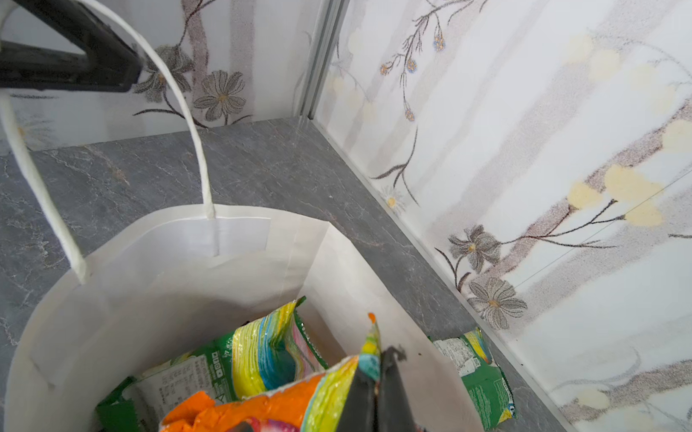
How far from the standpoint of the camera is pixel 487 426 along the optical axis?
0.402 meters

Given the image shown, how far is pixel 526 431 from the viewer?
440 millimetres

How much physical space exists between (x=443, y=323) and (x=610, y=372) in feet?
0.880

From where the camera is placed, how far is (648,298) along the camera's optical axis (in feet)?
1.214

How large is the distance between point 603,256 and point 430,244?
29.1 centimetres

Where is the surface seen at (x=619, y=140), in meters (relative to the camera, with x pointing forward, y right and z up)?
(0.344, 0.362, 0.093)

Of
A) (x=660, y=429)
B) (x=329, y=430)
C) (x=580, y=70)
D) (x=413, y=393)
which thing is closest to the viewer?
(x=329, y=430)

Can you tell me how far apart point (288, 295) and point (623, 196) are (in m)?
0.448

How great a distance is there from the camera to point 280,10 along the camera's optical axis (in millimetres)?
537

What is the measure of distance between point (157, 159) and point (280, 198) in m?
0.199

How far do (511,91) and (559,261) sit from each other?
0.267 metres

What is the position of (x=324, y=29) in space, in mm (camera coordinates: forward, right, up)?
(597, -41, 364)

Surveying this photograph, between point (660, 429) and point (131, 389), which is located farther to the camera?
point (660, 429)

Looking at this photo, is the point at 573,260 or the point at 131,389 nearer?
the point at 131,389

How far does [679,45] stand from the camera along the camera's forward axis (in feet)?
0.921

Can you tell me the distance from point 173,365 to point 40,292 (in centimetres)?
25.0

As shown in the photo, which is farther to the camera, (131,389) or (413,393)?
(131,389)

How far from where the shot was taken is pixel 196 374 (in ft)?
0.717

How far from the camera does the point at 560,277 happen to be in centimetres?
44.5

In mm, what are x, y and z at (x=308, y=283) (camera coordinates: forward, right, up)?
(255, -30, -54)

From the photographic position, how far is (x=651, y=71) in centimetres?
30.3

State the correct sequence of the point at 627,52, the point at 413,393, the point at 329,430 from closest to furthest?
the point at 329,430 < the point at 413,393 < the point at 627,52

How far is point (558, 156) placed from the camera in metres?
0.399
